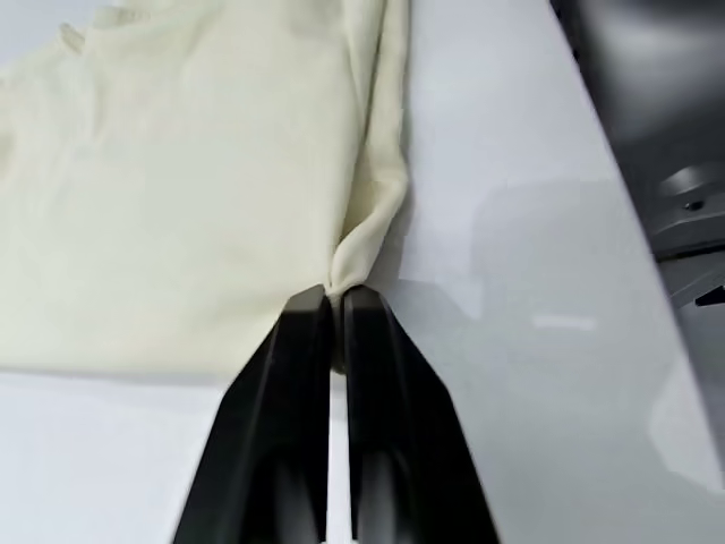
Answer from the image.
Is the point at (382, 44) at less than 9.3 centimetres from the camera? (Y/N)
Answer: N
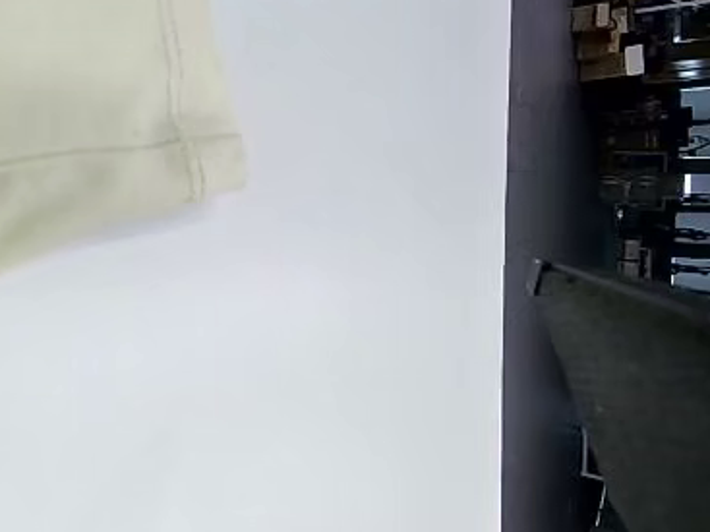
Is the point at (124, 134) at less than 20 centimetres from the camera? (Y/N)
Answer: Y
